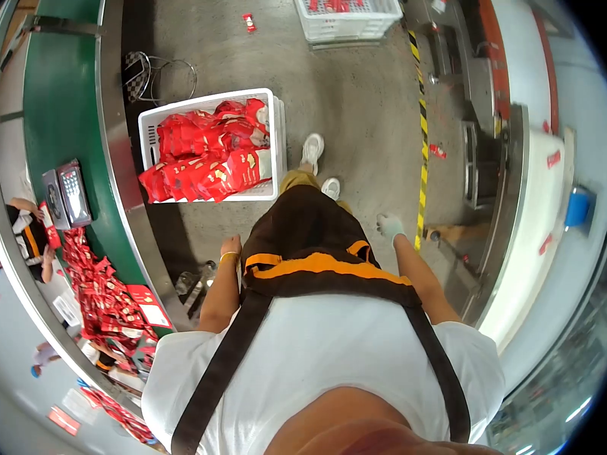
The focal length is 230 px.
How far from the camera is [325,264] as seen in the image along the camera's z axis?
0.295 metres

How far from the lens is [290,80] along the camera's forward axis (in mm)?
1080

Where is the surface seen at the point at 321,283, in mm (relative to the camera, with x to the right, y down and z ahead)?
(22, 64, 264)

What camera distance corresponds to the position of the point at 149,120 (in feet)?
2.817

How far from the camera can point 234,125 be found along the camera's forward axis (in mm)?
1001

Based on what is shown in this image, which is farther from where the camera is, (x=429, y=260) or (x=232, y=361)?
(x=429, y=260)

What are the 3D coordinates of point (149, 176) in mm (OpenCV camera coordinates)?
(-695, -235, 878)

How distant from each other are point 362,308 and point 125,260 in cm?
112.4

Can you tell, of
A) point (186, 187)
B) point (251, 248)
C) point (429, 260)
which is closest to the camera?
point (251, 248)

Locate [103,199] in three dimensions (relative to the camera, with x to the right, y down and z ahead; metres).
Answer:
(-0.886, -0.127, 0.750)

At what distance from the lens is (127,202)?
30.93 inches

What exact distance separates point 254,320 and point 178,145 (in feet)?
3.715

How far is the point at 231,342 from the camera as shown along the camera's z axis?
7.87 inches

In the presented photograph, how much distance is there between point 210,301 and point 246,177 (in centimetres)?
65.2

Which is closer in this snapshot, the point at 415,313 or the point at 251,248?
the point at 415,313

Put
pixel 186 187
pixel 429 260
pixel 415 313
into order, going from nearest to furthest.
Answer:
1. pixel 415 313
2. pixel 186 187
3. pixel 429 260

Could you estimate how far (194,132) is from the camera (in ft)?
3.311

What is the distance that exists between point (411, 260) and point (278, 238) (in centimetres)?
31.5

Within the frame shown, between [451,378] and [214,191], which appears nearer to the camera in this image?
[451,378]

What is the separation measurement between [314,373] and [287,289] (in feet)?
0.342

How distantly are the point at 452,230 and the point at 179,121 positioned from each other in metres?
1.783

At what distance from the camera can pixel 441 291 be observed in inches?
15.24

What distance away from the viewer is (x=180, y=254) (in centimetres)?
138.4
